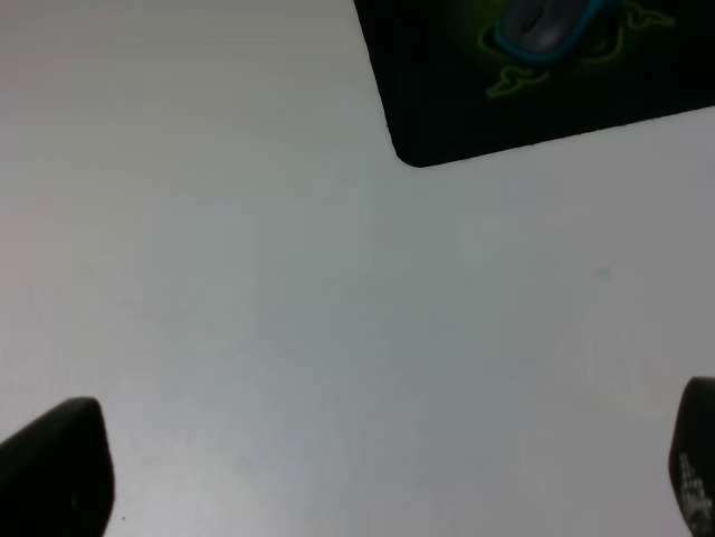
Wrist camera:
From the camera's point of view, is point (323, 502) more than 50 centimetres away? Return a boolean.

false

For this image, determine the depth of point (684, 498). Give it in cm. Digits only.

9.6

What's the distance from my viewpoint to point (84, 160) (cm)? Digits only.

47.6

